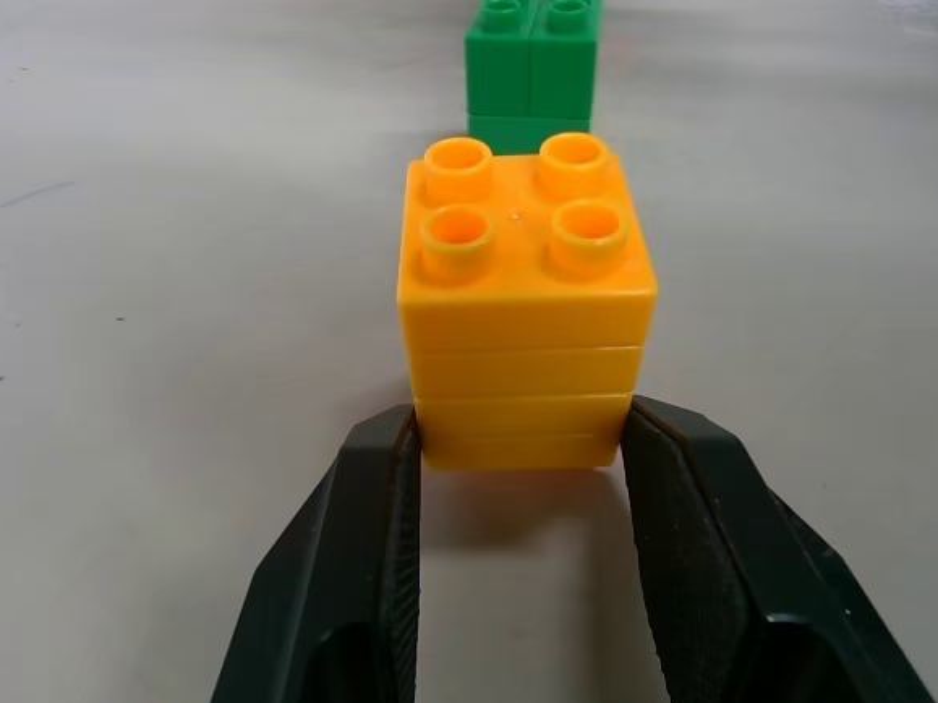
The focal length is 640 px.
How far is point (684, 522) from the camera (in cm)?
7.2
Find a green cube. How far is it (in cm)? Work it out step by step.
Pixel: (538, 62)
Edge pixels: (465, 76), (595, 76)
Span in pixels = 595 − 465 = 130 px
Real span ≈ 3.2 cm
Depth = focal length × real span ÷ span in pixels = 640 × 3.2 ÷ 130 = 15.8 cm
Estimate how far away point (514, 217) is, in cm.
8.8
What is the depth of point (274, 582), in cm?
6.4
